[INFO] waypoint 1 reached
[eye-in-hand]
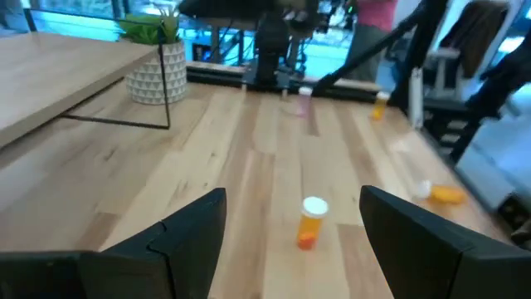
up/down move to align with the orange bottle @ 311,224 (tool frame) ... 115 mm down
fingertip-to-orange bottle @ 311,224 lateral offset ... 35 mm to the right
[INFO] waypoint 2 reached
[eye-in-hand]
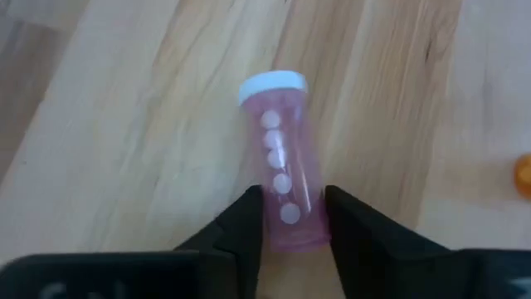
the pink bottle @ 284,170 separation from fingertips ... 18 mm
